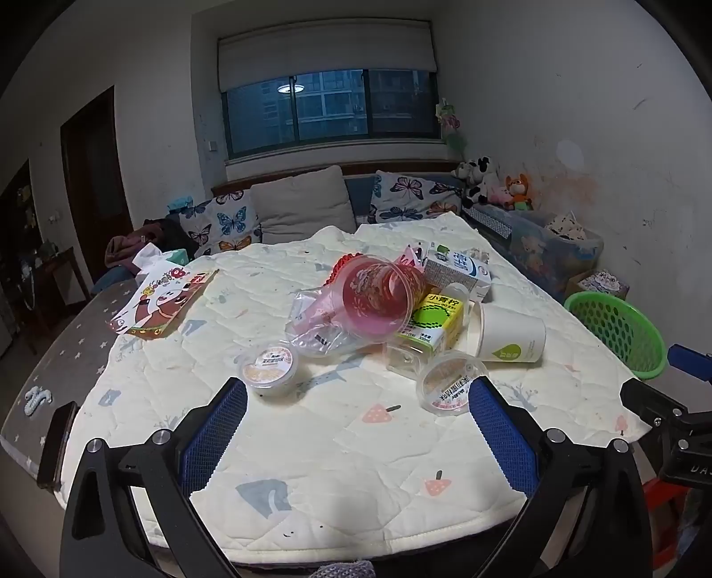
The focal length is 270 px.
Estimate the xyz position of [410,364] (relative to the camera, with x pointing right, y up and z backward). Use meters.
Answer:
(0.058, -0.065, -0.280)

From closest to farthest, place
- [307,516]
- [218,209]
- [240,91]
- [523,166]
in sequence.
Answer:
[307,516] < [523,166] < [218,209] < [240,91]

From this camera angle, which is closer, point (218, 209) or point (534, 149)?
point (534, 149)

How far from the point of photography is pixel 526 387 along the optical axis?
0.817 feet

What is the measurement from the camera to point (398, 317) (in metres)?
0.291

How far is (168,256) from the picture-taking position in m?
0.605

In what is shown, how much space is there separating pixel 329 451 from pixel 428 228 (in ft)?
2.000

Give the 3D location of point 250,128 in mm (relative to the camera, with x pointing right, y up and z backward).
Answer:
(-987, 1648, -2076)

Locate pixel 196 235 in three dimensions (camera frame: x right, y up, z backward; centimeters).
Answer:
(-104.7, 44.7, -156.2)

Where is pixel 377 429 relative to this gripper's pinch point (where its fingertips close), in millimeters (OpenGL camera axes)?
(21, -83, -105)

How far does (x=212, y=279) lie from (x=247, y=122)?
232.9cm

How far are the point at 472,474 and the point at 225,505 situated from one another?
0.210 meters

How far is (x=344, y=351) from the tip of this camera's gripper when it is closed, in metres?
0.204

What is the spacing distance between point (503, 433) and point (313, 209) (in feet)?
5.438

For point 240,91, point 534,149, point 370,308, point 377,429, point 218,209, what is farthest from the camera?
point 240,91

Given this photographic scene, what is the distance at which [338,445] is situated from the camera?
22.4cm

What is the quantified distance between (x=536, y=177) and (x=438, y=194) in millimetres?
658

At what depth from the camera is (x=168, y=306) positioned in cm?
46.3

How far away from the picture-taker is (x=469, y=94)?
153.2 cm

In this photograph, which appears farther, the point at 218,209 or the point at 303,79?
the point at 303,79

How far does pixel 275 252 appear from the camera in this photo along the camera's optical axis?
65.6 cm

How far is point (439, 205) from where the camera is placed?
1.617 meters

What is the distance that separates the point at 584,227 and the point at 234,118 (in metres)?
2.833

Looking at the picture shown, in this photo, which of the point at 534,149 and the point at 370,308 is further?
the point at 534,149

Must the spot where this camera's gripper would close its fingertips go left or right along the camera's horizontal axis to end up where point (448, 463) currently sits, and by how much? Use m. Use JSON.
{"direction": "right", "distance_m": 0.080}

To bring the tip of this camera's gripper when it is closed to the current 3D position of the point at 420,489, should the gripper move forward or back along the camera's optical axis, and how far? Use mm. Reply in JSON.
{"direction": "forward", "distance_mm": 48}

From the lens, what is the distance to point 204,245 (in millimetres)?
1568
